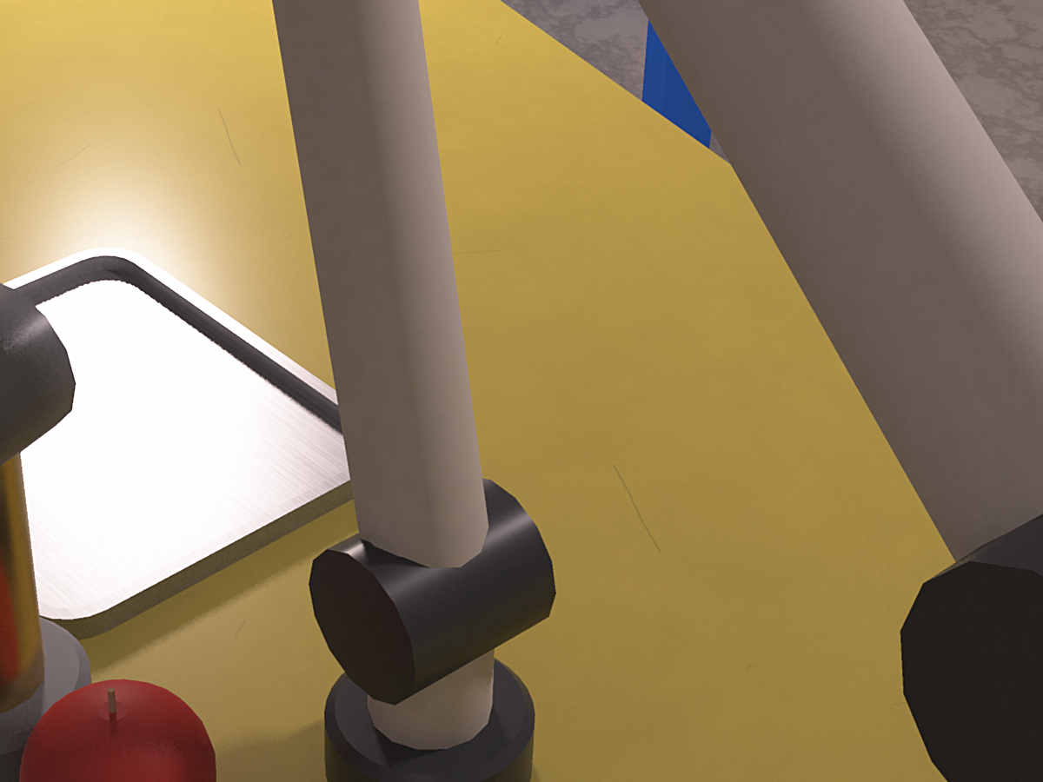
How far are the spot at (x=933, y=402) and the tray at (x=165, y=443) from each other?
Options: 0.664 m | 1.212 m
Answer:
0.664 m
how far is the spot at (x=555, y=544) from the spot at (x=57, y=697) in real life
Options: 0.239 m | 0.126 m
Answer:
0.239 m
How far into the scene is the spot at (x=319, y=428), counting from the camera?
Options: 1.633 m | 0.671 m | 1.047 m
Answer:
1.047 m
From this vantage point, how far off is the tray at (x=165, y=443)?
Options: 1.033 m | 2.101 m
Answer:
1.033 m
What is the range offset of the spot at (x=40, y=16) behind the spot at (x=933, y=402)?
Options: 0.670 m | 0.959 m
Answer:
0.959 m
